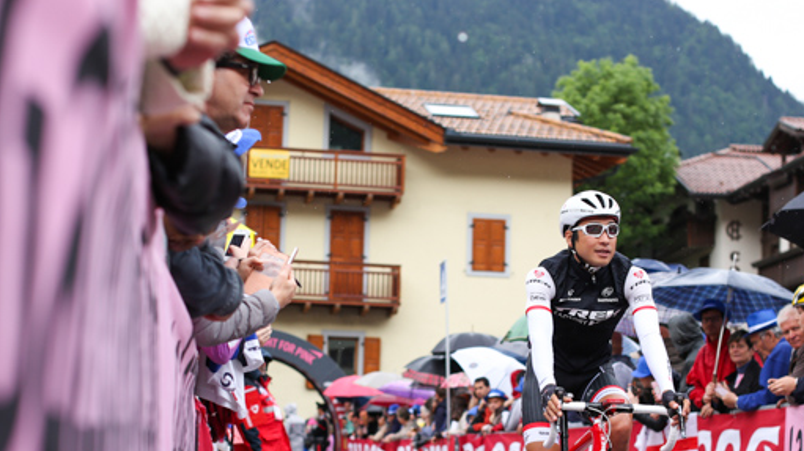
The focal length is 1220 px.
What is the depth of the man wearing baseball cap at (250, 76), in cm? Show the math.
Edges: (248, 18), (225, 133)
Physical size ≈ 36.6 cm
Size in pixels = √((248 - 225)² + (133 - 18)²) = 117 px
Distance = focal length · physical size / size in pixels = 1220 · 36.6 / 117 = 381.6 cm
